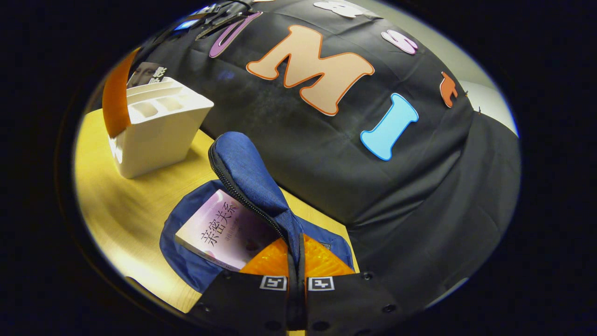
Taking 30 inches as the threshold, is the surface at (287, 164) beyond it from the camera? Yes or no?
No
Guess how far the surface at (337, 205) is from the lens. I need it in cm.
57.1 centimetres
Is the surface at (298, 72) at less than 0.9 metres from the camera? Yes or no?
Yes
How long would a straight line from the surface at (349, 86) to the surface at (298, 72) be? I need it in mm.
170 millimetres
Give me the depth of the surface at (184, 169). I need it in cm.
28.9 centimetres
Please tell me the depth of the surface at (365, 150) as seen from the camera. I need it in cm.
48.1 centimetres
